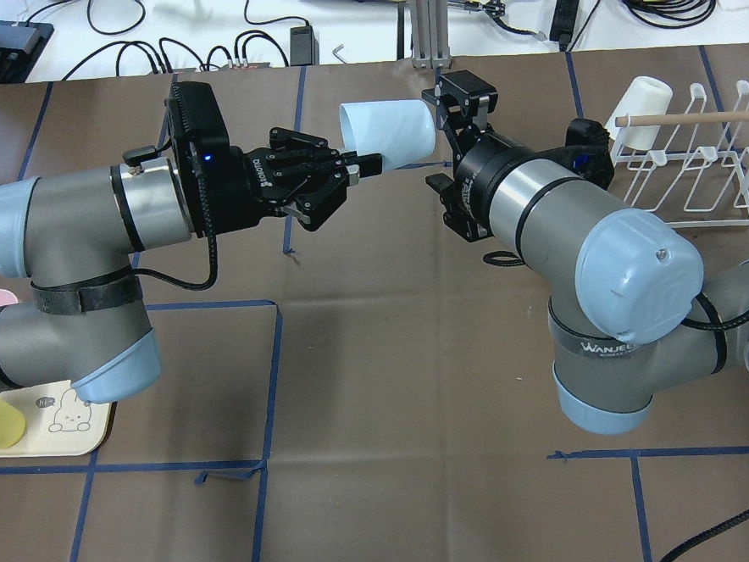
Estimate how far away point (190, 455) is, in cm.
80.4
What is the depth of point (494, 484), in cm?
77.2
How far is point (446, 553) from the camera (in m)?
0.738
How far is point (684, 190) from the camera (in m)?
0.908
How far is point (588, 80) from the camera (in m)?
1.039
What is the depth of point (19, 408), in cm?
83.8
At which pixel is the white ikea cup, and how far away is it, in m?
(646, 96), 0.819 m
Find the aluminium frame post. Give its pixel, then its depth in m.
(430, 49), 1.034 m
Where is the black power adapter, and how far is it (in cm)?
(303, 45), 120.7 cm
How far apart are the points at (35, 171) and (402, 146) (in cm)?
80.1
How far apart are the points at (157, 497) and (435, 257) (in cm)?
51.1
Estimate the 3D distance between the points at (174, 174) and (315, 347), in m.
0.403
